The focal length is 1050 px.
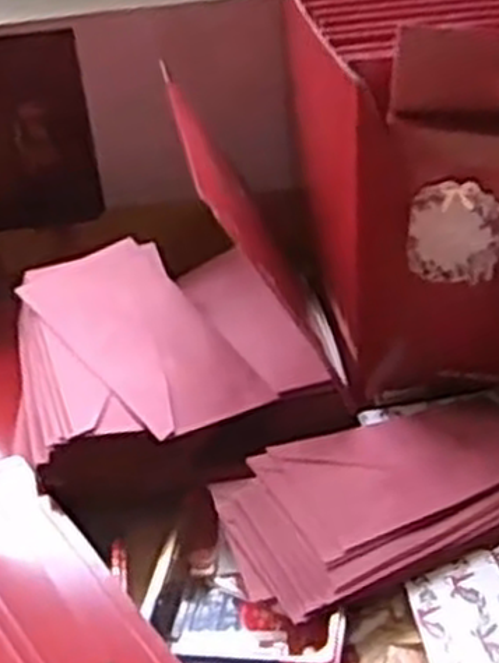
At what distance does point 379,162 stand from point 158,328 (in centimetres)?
17.9

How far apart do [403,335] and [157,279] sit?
173 millimetres

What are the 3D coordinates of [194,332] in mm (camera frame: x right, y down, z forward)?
(-35, 2, 706)

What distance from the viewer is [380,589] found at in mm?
586

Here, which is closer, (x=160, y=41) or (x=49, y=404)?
(x=49, y=404)

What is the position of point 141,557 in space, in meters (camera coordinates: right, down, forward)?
(-0.063, 0.133, 0.615)

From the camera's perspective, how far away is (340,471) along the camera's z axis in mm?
625

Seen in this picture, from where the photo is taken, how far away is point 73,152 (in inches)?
33.57

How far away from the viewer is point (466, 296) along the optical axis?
26.90 inches

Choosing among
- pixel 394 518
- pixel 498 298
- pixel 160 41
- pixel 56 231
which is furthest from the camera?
pixel 56 231

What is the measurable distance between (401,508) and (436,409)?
12.0 cm

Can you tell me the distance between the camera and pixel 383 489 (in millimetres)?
617

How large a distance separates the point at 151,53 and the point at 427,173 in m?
0.248

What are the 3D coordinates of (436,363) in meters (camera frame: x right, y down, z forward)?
(0.128, 0.022, 0.716)

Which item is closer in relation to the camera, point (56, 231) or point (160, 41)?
point (160, 41)

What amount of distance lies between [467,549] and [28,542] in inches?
10.02

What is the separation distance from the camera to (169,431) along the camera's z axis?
24.80 inches

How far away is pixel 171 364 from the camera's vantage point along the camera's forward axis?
0.677 meters

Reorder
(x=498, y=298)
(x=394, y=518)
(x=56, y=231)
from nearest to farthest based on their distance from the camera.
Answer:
(x=394, y=518) → (x=498, y=298) → (x=56, y=231)

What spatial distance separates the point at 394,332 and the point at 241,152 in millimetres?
208

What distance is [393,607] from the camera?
58.0 cm

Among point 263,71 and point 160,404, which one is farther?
point 263,71

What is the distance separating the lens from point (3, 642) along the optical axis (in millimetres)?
549
